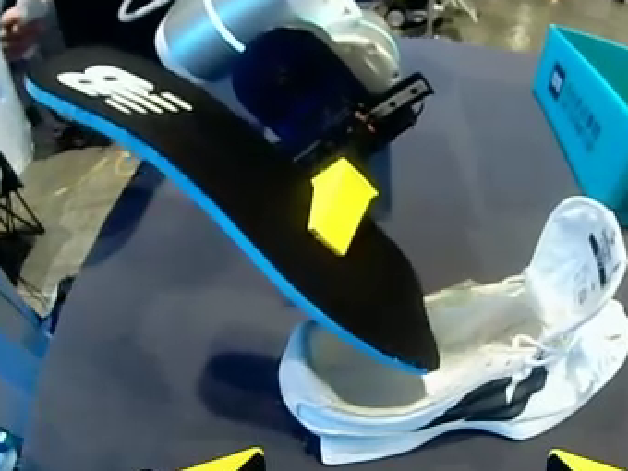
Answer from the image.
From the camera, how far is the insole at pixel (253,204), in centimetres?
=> 14.2
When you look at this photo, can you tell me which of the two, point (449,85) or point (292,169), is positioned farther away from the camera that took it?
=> point (449,85)
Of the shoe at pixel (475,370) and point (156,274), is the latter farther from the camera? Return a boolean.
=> True
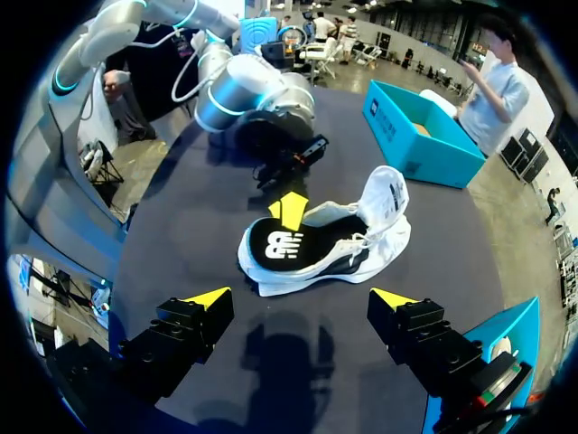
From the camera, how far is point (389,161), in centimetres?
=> 44.8
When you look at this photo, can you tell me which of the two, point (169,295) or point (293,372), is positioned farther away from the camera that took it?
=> point (169,295)
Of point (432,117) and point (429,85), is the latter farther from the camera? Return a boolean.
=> True
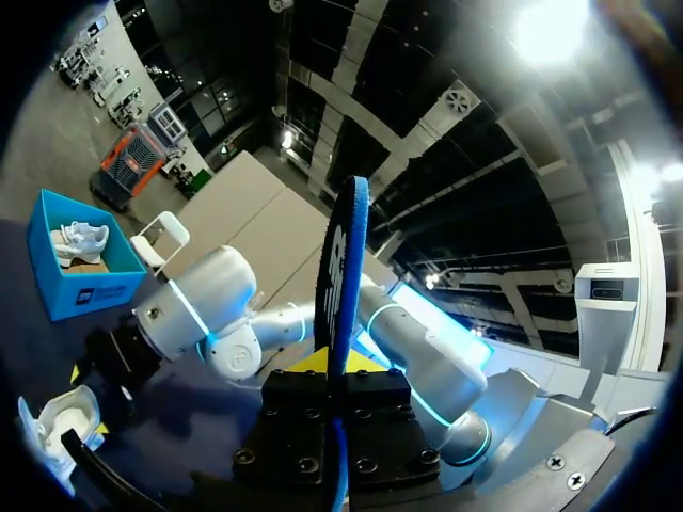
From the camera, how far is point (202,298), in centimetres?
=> 25.7
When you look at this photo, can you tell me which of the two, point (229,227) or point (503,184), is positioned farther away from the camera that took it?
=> point (503,184)
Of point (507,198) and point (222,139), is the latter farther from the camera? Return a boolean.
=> True
